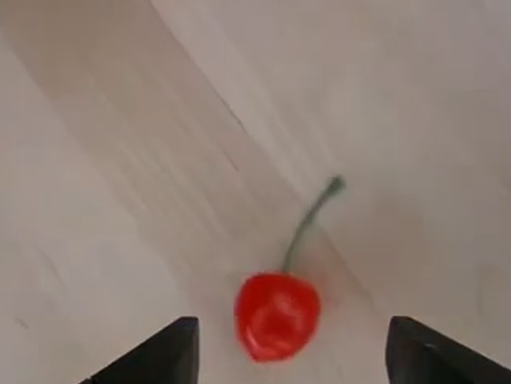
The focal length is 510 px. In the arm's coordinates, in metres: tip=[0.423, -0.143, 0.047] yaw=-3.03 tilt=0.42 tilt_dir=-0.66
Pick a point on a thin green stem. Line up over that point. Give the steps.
Thin green stem: at (335, 185)
Going straight down, the gripper lands at: (318, 320)
Offset right in the image ≈ 0.002 m
Offset up in the image ≈ 0.035 m
Image right, in the arm's axes = (cos(yaw), sin(yaw)) = (cos(-3.03), sin(-3.03)) = (-0.994, -0.111)
Image up, in the arm's axes = (-sin(yaw), cos(yaw)) = (0.111, -0.994)
Move = offset right × image right + offset up × image up = 0.002 × (-0.994, -0.111) + 0.035 × (0.111, -0.994) = (0.002, -0.035) m
Target = tip + move = (0.423, -0.143) + (0.002, -0.035) = (0.425, -0.178) m
Length of the move = √(0.002² + (-0.035)²) = 0.035 m
Lined up already (within 0.02 m)? 0.035 ≥ 0.02, so no
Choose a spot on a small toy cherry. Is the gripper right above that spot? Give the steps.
Small toy cherry: at (279, 299)
Going straight down, the gripper lands at: (318, 320)
Offset right in the image ≈ -0.009 m
Offset up in the image ≈ 0.005 m
Image right, in the arm's axes = (cos(yaw), sin(yaw)) = (cos(-3.03), sin(-3.03)) = (-0.994, -0.111)
Image up, in the arm's axes = (-sin(yaw), cos(yaw)) = (0.111, -0.994)
Move = offset right × image right + offset up × image up = -0.009 × (-0.994, -0.111) + 0.005 × (0.111, -0.994) = (0.010, -0.004) m
Target = tip + move = (0.423, -0.143) + (0.010, -0.004) = (0.433, -0.147) m
Length of the move = √(0.010² + (-0.004)²) = 0.011 m
Lined up (within 0.02 m)? 0.011 < 0.02, so yes
